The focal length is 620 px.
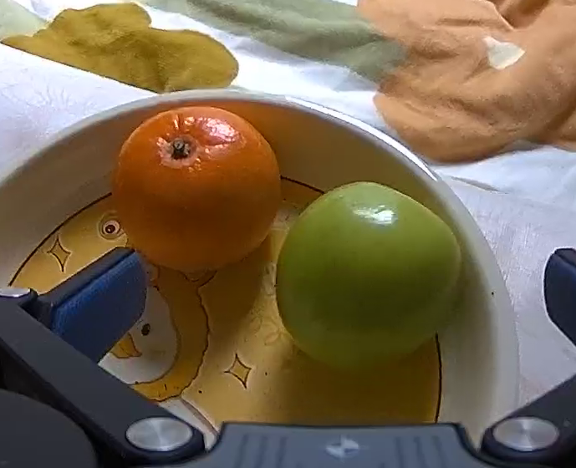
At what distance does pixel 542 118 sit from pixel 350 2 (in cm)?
20.8

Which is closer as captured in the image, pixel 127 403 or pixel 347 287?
pixel 127 403

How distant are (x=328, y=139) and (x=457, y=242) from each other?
68mm

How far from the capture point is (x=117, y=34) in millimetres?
590

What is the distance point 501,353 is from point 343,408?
0.054m

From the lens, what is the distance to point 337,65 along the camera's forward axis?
526 millimetres

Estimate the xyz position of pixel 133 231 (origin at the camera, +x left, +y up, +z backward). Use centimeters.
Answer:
(5.2, 0.0, -20.8)

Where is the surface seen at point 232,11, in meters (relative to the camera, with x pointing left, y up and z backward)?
(0.056, 0.213, -0.574)

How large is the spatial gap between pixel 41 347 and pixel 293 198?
16.3 cm

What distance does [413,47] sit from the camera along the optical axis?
514 millimetres

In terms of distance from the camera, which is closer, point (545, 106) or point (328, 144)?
point (328, 144)

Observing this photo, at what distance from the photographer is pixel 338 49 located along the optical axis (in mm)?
529

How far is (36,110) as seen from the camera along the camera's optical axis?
0.961ft

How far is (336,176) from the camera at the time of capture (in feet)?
0.743

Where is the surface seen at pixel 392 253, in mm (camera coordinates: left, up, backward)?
(-28, -6, -168)

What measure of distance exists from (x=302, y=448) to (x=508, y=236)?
0.190 m

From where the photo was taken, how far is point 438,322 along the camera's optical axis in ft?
0.586

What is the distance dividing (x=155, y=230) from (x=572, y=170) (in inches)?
14.61

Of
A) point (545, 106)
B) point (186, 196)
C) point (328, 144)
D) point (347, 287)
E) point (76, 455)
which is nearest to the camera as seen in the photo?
point (76, 455)

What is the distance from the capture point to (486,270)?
18.1 centimetres

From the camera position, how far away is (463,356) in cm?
18.2

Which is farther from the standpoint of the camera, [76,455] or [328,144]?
[328,144]

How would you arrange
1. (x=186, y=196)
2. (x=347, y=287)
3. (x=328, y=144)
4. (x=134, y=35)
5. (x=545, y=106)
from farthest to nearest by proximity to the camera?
(x=134, y=35) > (x=545, y=106) > (x=328, y=144) > (x=186, y=196) > (x=347, y=287)
